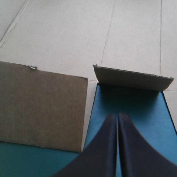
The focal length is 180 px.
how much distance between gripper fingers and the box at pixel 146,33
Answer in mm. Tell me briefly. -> The straight-line distance between the gripper tips and the box at pixel 146,33 is 263 millimeters.
